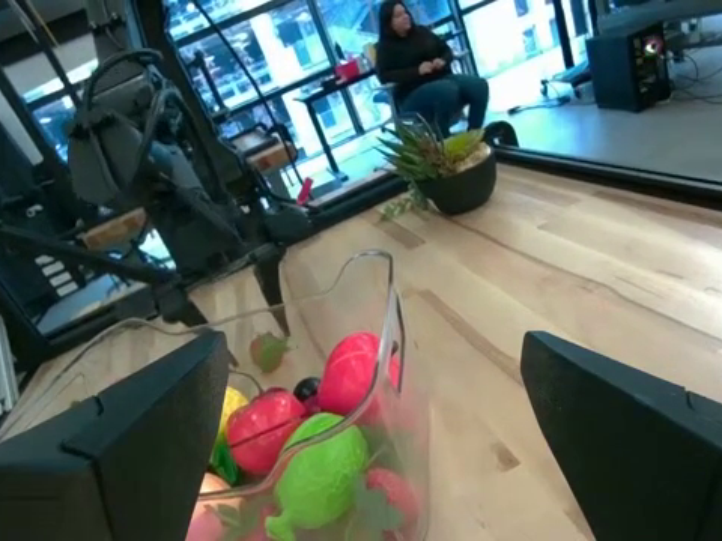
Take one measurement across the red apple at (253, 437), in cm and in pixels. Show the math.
True span ≈ 5.3 cm
Edges: (237, 464), (285, 389)
Span in the image = sqrt((285 - 237)^2 + (464 - 389)^2) = 89 px
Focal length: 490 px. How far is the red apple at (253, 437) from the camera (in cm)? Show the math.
Distance from the camera = focal length * true span / span in the image = 490 * 5.3 / 89 = 29.2 cm
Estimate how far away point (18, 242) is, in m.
0.66
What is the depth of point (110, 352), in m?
0.64
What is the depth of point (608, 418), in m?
0.08
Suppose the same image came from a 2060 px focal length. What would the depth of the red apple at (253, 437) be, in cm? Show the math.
Distance from the camera = focal length * true span / span in the image = 2060 * 5.3 / 89 = 122.7 cm
